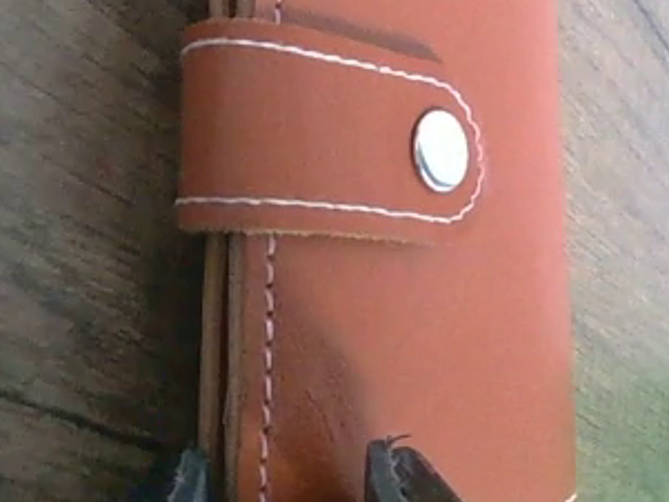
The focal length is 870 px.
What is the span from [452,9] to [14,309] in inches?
2.66

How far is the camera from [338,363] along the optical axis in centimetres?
9.7

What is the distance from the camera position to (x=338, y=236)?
9.2 centimetres

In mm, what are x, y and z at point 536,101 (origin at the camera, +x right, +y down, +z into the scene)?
(30, -23, 131)

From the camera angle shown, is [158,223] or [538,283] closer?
[158,223]

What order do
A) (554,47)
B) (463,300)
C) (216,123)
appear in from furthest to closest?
(554,47) > (463,300) > (216,123)

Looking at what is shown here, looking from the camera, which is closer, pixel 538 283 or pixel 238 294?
pixel 238 294

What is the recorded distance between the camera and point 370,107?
95 mm

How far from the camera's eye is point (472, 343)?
0.12m

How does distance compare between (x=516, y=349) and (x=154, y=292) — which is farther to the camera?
(x=516, y=349)

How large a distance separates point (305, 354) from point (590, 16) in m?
0.14

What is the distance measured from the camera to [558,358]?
0.13 metres

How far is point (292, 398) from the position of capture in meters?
0.09

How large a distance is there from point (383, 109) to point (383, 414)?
0.04 m

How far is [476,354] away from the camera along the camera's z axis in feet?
0.38

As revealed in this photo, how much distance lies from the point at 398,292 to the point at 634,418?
12.1cm

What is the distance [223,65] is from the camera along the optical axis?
85mm

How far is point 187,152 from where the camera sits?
8.8cm

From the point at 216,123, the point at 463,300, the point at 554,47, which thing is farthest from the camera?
the point at 554,47

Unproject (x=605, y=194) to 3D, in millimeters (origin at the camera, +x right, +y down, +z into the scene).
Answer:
(61, -13, 199)

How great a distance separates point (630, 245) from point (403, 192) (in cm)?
12.5

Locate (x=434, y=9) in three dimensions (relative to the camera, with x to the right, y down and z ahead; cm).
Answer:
(1.3, -3.1, 11.2)
